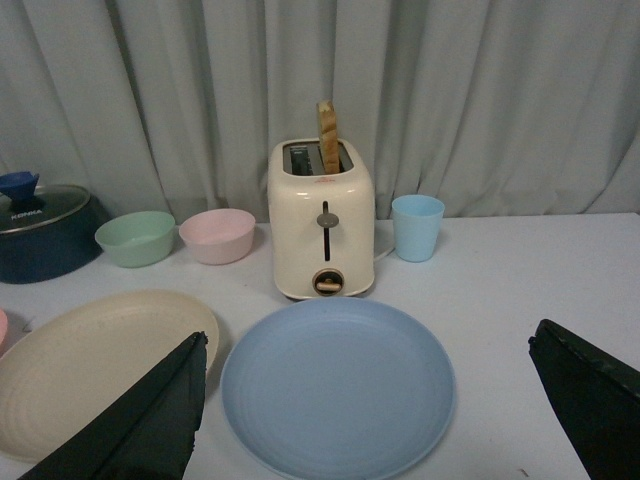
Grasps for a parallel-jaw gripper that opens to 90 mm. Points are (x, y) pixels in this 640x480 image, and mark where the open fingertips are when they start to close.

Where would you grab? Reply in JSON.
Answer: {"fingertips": [[386, 226], [445, 233]]}

